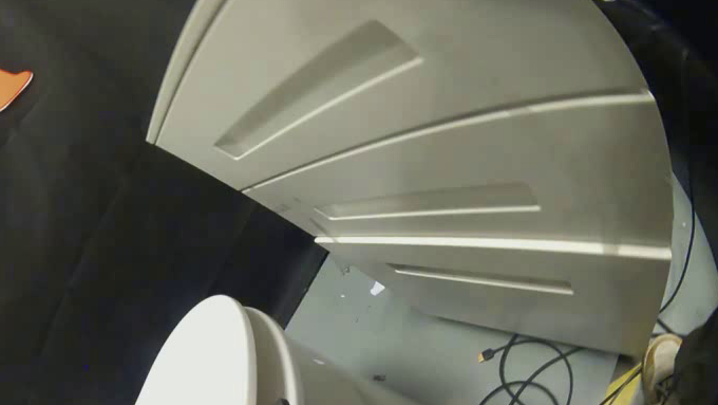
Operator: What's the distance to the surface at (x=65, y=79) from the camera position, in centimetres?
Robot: roughly 68.4 cm
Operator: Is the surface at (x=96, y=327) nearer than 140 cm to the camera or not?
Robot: yep
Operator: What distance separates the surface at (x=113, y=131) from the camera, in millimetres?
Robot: roughly 792 mm
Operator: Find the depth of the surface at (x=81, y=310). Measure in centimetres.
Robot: roughly 68.6 cm
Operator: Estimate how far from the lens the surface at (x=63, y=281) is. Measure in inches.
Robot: roughly 26.0 in
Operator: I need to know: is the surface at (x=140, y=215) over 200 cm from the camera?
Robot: nope
